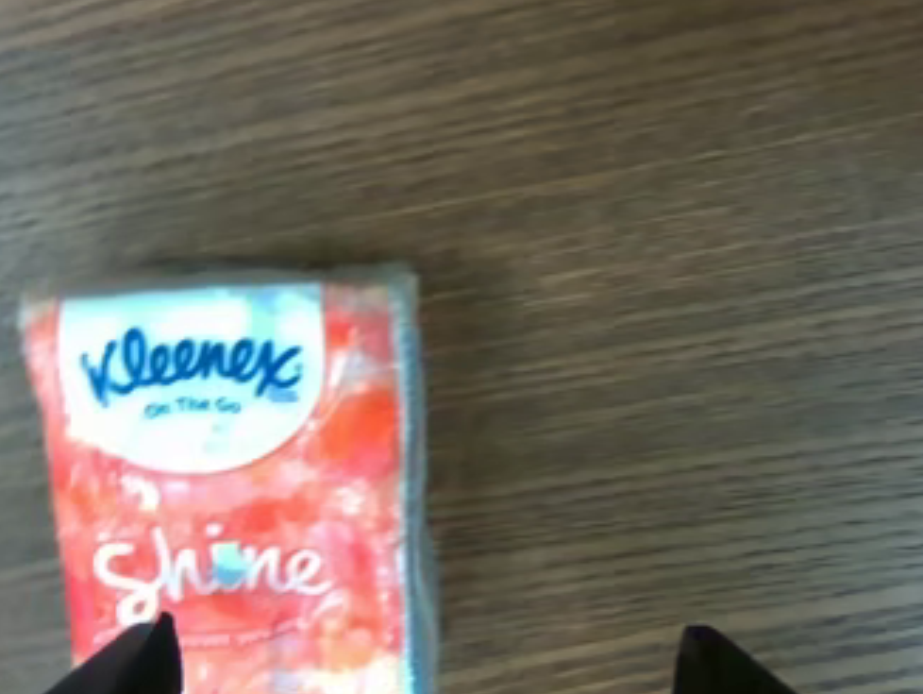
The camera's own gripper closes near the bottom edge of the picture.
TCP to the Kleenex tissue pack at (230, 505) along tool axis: 0.034 metres
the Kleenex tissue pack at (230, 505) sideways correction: left 0.027 metres
